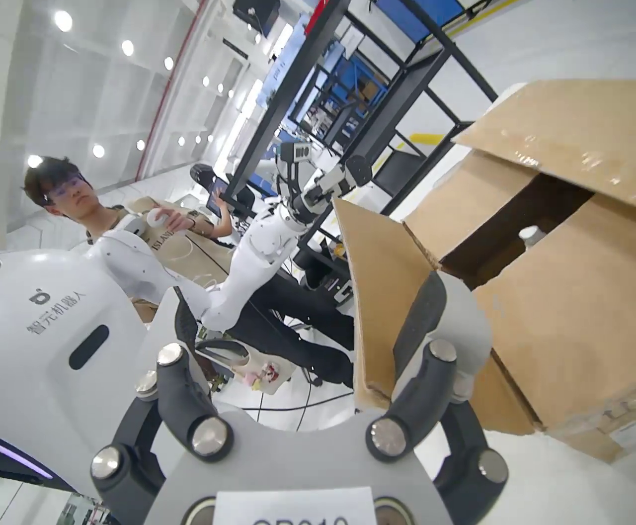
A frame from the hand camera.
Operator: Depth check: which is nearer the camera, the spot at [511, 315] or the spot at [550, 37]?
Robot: Looks like the spot at [511, 315].
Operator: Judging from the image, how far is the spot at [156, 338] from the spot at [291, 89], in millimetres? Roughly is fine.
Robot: I'd say 914 millimeters.
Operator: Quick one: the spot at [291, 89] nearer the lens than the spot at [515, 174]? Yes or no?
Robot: no
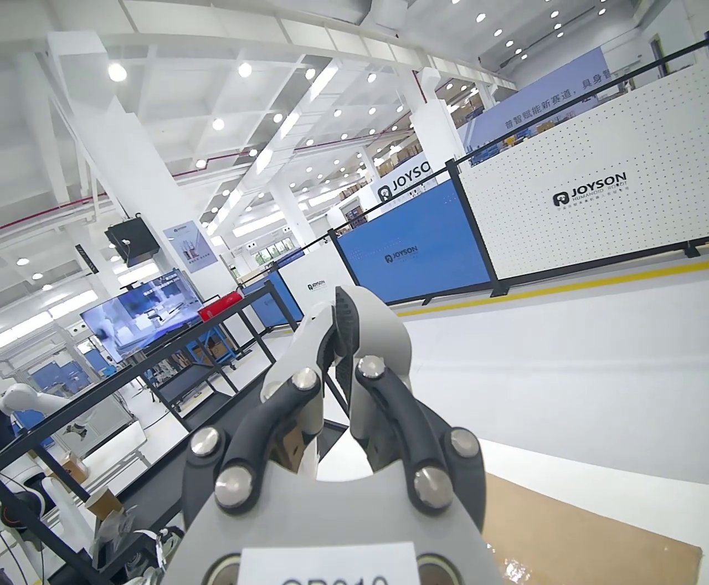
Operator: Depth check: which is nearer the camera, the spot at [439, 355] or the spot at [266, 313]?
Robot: Looks like the spot at [439, 355].
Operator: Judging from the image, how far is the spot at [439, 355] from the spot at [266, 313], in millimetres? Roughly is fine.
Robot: I'd say 2904 millimeters.
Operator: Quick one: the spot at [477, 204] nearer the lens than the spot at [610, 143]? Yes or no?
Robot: no
